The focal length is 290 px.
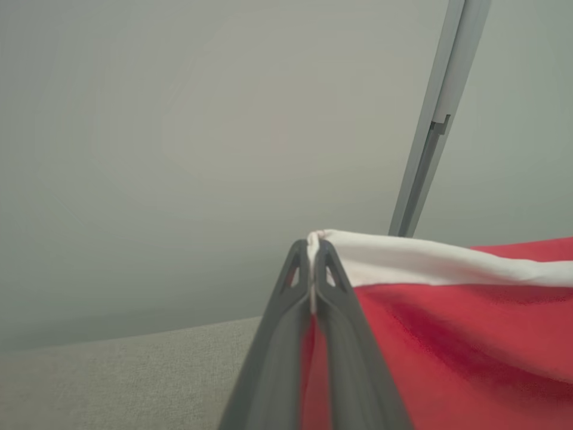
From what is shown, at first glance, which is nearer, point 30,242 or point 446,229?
point 30,242

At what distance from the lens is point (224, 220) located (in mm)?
475

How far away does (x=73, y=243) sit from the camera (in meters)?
0.434

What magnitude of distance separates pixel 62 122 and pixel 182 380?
0.325 meters

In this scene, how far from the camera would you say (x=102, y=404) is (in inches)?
8.20

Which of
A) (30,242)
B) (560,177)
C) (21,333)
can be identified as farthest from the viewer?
(560,177)

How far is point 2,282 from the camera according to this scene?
433mm

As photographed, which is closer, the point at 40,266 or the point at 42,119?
the point at 42,119

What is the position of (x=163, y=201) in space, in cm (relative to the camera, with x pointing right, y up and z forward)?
(-17.4, 1.9, 43.7)

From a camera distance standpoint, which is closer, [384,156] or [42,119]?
[42,119]

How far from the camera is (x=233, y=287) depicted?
544mm

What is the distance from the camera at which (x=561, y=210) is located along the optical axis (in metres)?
0.679

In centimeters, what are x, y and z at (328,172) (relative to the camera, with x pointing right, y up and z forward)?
(7.0, 7.0, 48.0)

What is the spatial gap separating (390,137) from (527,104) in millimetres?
293

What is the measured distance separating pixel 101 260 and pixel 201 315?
0.194 metres

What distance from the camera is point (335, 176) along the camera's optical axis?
487 mm

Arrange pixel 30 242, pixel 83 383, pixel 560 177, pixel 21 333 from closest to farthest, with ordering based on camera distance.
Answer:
pixel 83 383 → pixel 30 242 → pixel 21 333 → pixel 560 177

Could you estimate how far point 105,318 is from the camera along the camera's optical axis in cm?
50.4

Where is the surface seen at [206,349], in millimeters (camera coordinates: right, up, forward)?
(-68, -114, 251)

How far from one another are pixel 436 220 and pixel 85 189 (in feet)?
2.022

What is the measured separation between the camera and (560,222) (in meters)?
0.703

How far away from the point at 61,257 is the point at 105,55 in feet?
0.928

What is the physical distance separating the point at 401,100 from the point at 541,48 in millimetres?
278
